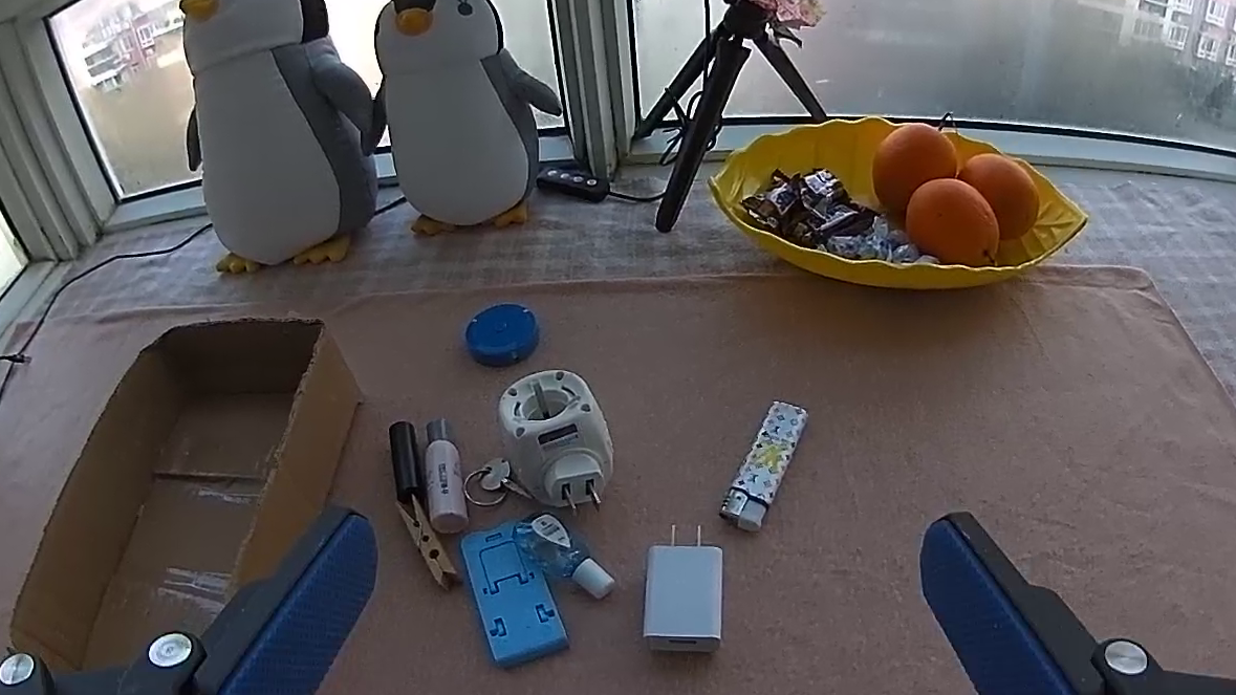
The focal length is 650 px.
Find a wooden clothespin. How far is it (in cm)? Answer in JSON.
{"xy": [429, 543], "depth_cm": 31.0}
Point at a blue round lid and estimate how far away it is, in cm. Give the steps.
Position in the image: (502, 333)
Edges: (465, 345), (538, 324)
Size in the image = √((538 - 465)² + (345 - 324)²) = 76 px
True size ≈ 5.1 cm
Distance from the camera = focal length × true size / size in the image = 650 × 5.1 / 76 = 43.6 cm
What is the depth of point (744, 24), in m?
0.440
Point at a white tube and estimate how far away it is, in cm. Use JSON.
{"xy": [445, 472], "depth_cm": 33.5}
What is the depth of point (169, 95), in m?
0.563
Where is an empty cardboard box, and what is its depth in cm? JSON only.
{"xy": [193, 470], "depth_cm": 35.1}
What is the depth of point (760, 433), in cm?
35.3
